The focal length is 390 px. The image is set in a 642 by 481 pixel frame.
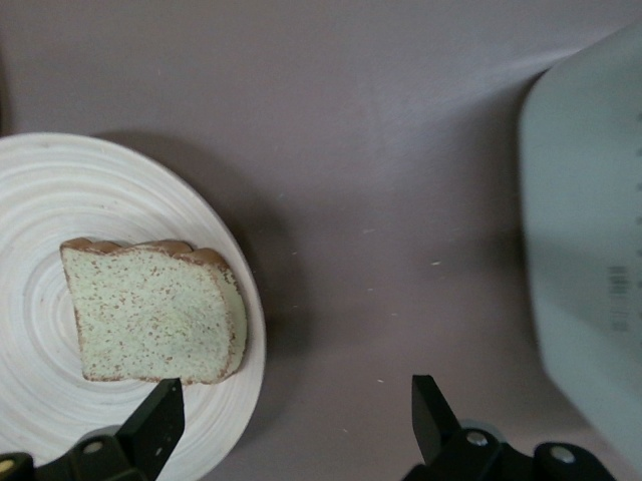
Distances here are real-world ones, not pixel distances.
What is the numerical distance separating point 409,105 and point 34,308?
350 mm

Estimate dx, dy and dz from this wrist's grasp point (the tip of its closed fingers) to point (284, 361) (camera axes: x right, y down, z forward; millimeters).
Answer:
(-22, 42, 168)

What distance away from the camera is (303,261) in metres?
0.313

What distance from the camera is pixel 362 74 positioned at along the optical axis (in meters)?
0.281

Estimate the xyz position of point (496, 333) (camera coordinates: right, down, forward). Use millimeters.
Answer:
(138, 73, 308)

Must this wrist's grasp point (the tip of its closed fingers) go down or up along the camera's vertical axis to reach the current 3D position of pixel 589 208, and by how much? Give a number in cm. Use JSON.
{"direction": "up", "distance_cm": 7.6}

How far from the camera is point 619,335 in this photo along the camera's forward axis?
0.176 meters

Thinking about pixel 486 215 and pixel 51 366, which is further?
pixel 51 366

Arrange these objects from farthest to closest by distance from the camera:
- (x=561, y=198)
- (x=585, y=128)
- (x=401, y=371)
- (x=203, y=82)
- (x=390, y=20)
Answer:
(x=401, y=371) → (x=203, y=82) → (x=390, y=20) → (x=561, y=198) → (x=585, y=128)

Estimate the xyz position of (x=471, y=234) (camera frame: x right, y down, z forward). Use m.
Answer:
(0.113, -0.005, 0.295)

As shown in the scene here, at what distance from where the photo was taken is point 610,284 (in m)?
0.177

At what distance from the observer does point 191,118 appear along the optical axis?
0.300 meters

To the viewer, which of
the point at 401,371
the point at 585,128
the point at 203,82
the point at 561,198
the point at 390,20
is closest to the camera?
the point at 585,128

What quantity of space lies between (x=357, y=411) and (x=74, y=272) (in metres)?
0.255

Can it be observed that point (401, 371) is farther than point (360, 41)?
Yes

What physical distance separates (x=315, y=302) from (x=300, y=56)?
189 millimetres

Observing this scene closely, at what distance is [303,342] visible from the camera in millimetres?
327

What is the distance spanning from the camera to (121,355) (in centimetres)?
30.7

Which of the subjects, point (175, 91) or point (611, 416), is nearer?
point (611, 416)

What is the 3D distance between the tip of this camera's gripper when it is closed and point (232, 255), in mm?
138

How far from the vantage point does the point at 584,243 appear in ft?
0.639

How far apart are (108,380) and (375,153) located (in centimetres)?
28.1

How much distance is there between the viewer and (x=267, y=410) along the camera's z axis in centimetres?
34.2

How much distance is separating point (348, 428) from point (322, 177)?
21.7 centimetres

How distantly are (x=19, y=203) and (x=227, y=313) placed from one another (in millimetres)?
184

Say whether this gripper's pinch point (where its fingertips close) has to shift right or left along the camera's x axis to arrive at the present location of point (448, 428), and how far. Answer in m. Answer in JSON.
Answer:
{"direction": "right", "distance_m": 0.048}

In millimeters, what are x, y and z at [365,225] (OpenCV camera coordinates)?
(33, -13, 302)
